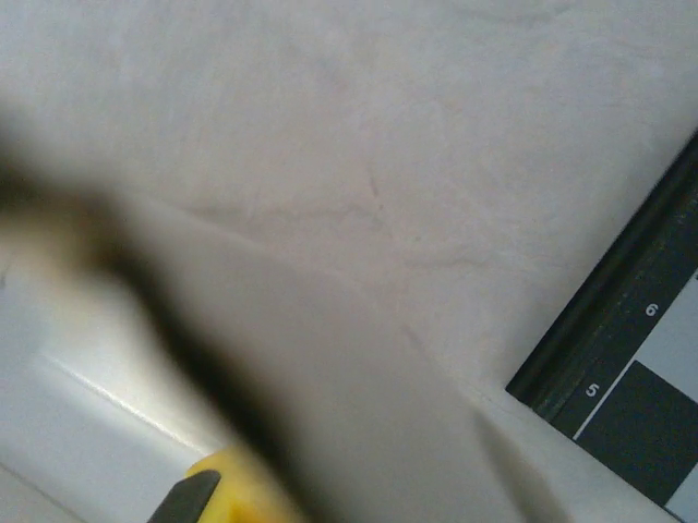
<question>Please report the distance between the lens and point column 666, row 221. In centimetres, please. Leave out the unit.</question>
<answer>17.6</answer>
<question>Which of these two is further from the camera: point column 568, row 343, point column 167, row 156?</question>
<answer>point column 167, row 156</answer>
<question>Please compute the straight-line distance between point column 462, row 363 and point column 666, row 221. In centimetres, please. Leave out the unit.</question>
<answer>10.7</answer>
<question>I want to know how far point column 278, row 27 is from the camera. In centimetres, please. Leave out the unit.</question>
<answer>23.5</answer>
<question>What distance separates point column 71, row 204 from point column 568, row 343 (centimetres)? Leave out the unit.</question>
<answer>26.5</answer>
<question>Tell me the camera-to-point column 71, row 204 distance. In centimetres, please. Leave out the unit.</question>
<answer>23.8</answer>
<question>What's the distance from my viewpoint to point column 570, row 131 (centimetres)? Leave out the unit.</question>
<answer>21.6</answer>
